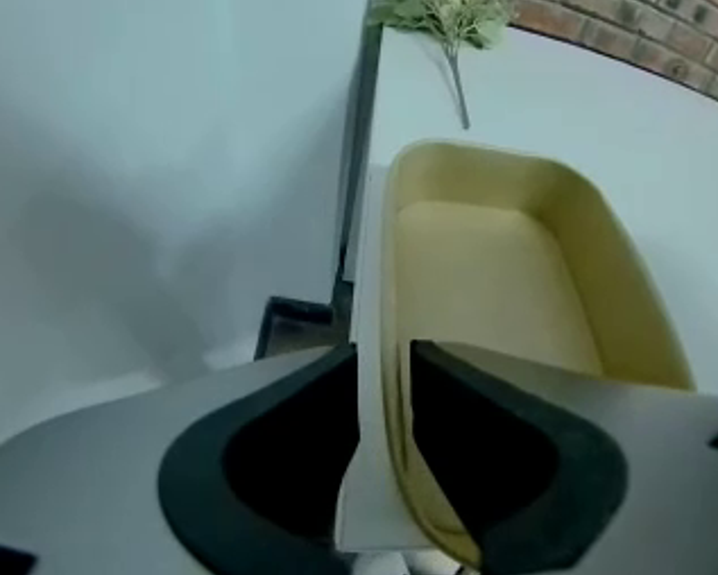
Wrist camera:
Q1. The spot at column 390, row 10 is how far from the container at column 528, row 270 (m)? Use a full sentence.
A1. The vector from the container at column 528, row 270 to the spot at column 390, row 10 has a length of 0.364 m.

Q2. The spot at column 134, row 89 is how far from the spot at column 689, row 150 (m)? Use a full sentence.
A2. The vector from the spot at column 689, row 150 to the spot at column 134, row 89 has a length of 0.603 m.

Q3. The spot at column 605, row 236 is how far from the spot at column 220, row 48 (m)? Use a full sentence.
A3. The vector from the spot at column 220, row 48 to the spot at column 605, row 236 has a length of 0.404 m.

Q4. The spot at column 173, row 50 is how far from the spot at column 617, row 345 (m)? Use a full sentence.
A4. The vector from the spot at column 617, row 345 to the spot at column 173, row 50 has a length of 0.375 m.

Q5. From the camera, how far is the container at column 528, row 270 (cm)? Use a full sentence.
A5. The distance from the camera to the container at column 528, row 270 is 15.7 cm.

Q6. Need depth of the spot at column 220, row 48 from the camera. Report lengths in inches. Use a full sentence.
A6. The z-distance from the camera to the spot at column 220, row 48 is 12.1 in.

